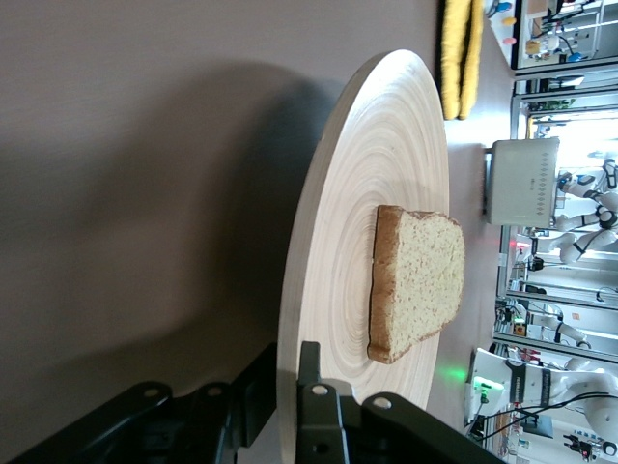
1. I want to know how far the toast is from the camera. Not visible? Then just say can't see it.
279 millimeters.
2. please estimate depth for the plate
Not visible? Then just say can't see it.
205 millimeters.
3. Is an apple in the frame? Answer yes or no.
No.
